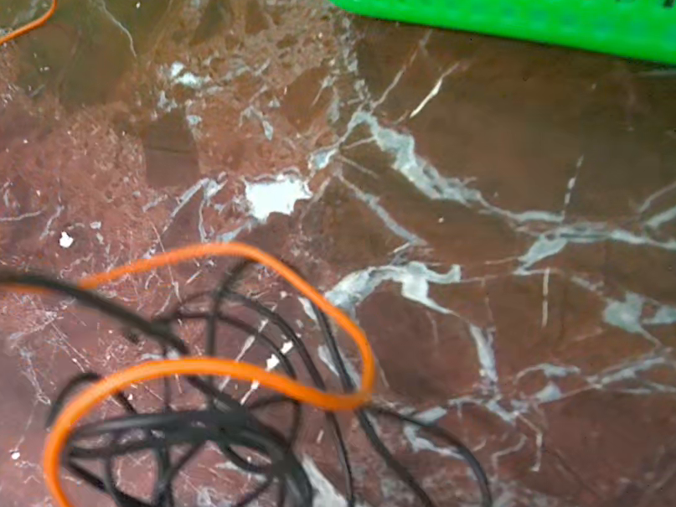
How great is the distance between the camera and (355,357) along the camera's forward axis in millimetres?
155

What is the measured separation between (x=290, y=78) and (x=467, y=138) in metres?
0.06

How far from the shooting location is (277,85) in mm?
203

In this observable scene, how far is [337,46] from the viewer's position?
20.5cm

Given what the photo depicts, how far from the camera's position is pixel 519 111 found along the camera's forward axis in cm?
18.0

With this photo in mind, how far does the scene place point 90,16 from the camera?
24.1cm

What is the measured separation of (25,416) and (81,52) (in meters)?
0.14

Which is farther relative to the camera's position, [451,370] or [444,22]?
[444,22]

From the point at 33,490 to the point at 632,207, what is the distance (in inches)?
7.08

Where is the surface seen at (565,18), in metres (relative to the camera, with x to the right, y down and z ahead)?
(0.052, -0.052, 0.164)

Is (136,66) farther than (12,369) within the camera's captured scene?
Yes

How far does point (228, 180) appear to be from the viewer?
189 millimetres

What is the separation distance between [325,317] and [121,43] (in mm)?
145

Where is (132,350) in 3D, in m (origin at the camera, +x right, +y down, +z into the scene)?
(-0.065, 0.028, 0.168)

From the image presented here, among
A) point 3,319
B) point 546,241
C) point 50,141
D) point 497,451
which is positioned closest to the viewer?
point 497,451

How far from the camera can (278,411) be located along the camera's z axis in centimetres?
15.2

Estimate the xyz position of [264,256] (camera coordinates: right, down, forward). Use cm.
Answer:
(-2.4, 0.1, 17.4)

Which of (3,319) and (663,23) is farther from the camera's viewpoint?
(3,319)

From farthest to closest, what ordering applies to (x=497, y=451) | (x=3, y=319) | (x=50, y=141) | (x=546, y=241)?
1. (x=50, y=141)
2. (x=3, y=319)
3. (x=546, y=241)
4. (x=497, y=451)

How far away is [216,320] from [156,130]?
0.255 feet

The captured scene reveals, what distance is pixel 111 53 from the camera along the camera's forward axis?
0.23 meters

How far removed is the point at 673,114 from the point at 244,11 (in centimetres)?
13.8

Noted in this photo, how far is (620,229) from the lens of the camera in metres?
0.16
